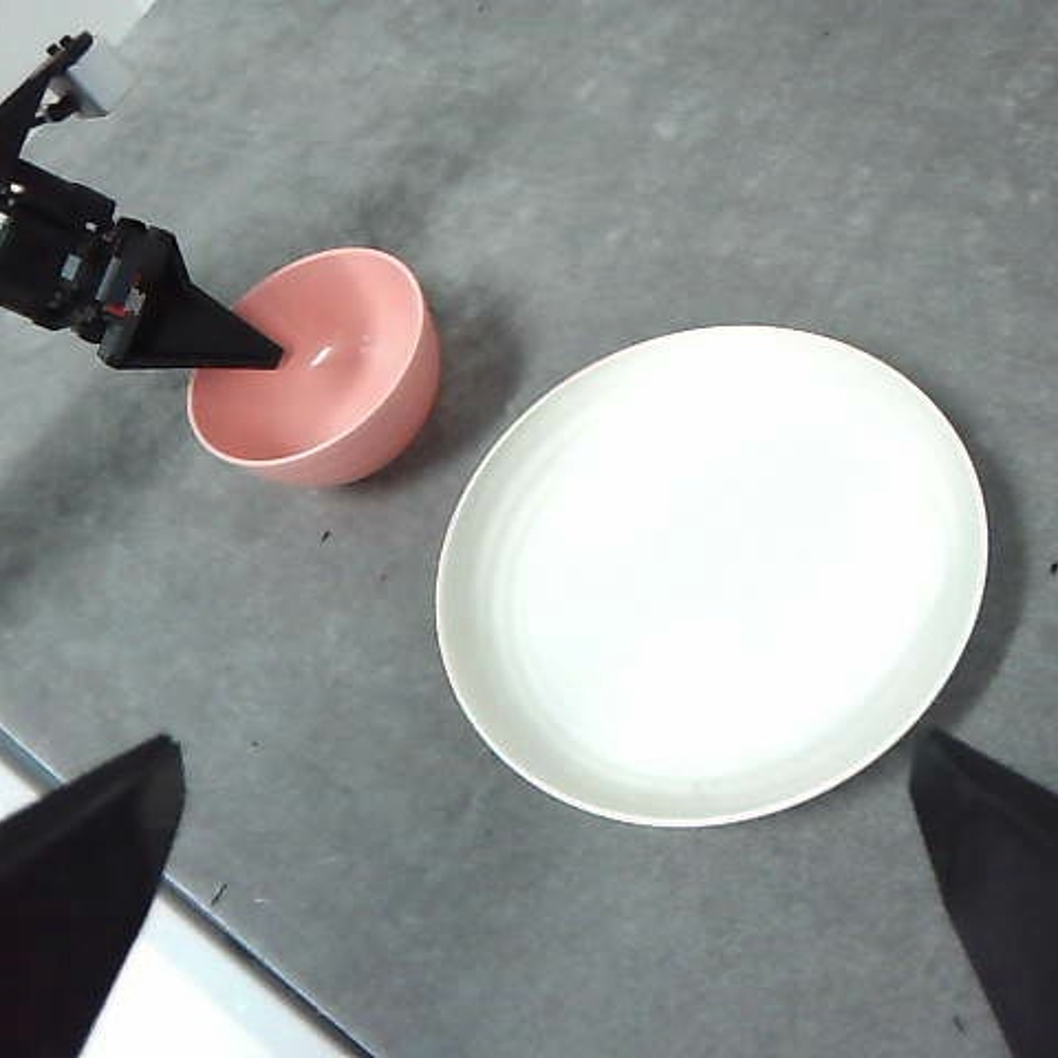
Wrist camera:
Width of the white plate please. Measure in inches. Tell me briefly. My estimate is 7.9 in.
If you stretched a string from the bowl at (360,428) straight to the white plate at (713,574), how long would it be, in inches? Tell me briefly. It comes to 6.2 in.
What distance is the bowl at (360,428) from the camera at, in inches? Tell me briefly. Roughly 16.3 in from the viewpoint.
